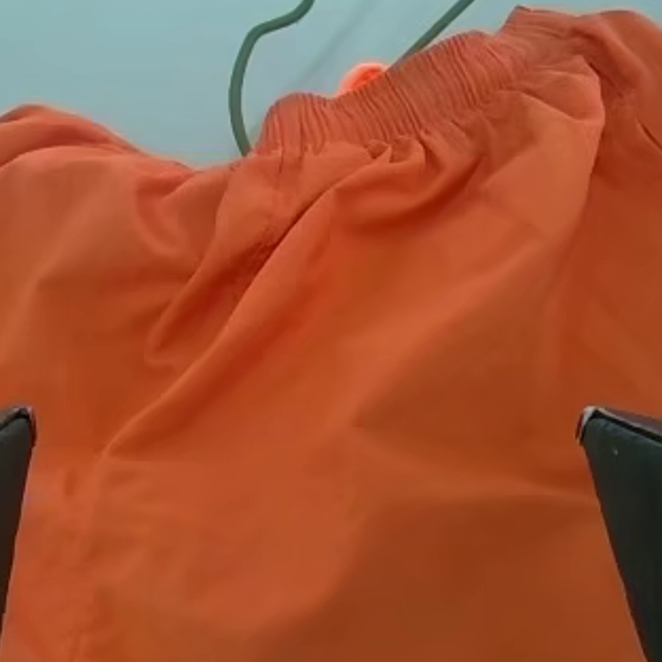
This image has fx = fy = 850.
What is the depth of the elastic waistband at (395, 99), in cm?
31.1
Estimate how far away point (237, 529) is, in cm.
24.3
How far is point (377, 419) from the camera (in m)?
0.25
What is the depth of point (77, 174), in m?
0.32
